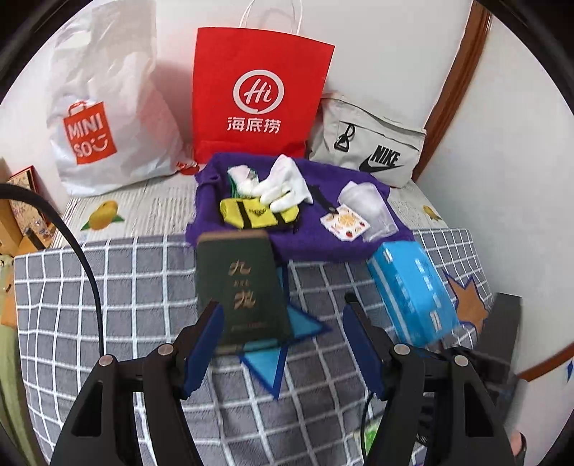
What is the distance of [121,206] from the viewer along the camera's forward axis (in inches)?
11.44

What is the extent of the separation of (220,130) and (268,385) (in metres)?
0.40

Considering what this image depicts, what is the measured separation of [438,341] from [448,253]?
230mm

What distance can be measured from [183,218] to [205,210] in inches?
2.27

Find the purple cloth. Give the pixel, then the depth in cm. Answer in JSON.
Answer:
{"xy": [323, 244], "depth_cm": 28.5}

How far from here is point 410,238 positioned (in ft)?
1.10

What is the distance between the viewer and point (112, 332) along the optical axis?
0.603 feet

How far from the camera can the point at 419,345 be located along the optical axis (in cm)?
22.1

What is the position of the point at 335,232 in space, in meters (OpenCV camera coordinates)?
(0.083, -0.027, 0.344)

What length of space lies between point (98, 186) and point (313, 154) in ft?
1.45

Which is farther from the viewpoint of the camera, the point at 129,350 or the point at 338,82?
the point at 338,82

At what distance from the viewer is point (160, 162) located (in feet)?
1.03

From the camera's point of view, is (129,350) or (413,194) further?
(413,194)

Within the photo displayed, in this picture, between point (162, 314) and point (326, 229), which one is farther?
point (326, 229)

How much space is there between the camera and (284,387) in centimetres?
20.0

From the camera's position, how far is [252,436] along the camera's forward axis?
160 mm

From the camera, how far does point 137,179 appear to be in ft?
0.99

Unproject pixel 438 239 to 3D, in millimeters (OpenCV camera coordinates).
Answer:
(349, -21, 407)
